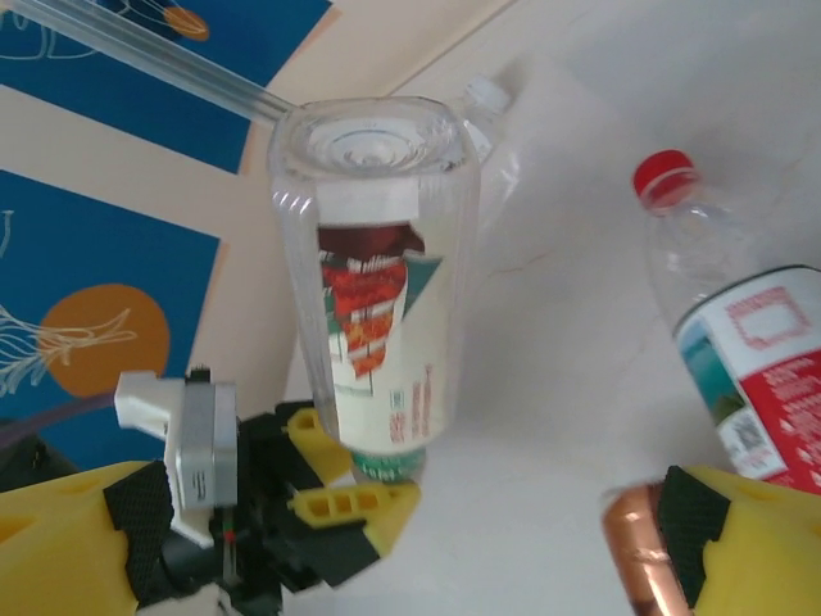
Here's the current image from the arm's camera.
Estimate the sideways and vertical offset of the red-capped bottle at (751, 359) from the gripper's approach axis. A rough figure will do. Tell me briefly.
You'd move 13 centimeters right and 3 centimeters down.
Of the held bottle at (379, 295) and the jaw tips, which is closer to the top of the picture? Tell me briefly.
The held bottle at (379, 295) is closer to the top edge than the jaw tips.
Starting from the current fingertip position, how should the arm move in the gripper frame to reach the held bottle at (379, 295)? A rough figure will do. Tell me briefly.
Head 1 centimeter left, 1 centimeter up and 6 centimeters forward.
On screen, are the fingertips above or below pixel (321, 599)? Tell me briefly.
In the photo, the fingertips are above pixel (321, 599).
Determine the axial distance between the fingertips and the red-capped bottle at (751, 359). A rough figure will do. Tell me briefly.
10 centimeters along the approach axis.
